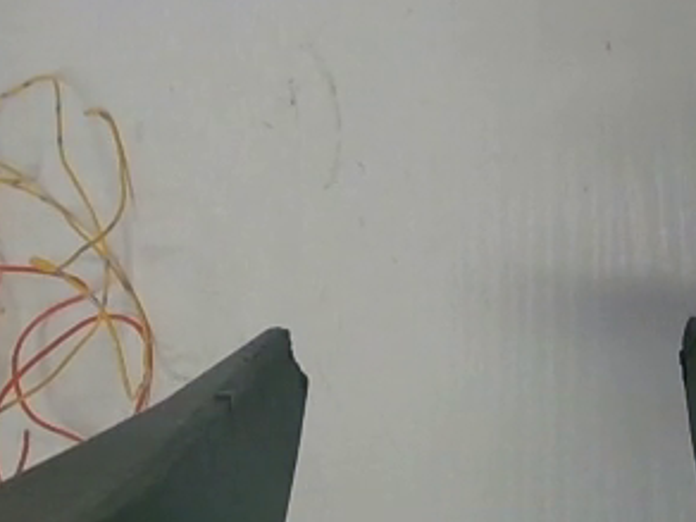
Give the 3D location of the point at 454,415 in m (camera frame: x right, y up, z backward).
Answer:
(0.029, -0.042, -0.250)

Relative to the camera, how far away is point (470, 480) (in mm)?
247

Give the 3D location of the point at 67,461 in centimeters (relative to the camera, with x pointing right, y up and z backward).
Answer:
(-2.7, -2.0, -9.8)

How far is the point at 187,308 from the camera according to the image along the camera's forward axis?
323mm

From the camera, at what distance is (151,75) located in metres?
0.338

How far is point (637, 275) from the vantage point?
215 millimetres

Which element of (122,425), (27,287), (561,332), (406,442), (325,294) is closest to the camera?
(122,425)

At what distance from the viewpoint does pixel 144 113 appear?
1.113ft

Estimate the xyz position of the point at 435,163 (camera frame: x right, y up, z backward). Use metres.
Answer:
(0.024, 0.027, -0.254)

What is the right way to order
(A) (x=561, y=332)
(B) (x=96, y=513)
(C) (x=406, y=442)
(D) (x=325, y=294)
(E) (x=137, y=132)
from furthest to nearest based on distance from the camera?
(E) (x=137, y=132) > (D) (x=325, y=294) > (C) (x=406, y=442) > (A) (x=561, y=332) > (B) (x=96, y=513)

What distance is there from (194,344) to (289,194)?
6.6 centimetres

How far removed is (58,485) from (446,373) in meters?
0.170

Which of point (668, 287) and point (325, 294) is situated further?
point (325, 294)

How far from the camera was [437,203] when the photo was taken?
0.832 feet

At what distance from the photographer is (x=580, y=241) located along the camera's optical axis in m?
0.225

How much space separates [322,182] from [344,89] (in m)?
0.028

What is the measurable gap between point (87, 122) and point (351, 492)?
177 mm

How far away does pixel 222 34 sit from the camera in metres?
0.312

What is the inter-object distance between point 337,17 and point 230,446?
0.193 metres

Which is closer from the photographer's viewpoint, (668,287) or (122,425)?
(122,425)

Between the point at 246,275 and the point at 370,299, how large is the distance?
5.2 cm

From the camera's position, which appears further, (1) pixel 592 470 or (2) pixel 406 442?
(2) pixel 406 442

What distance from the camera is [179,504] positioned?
0.096 meters
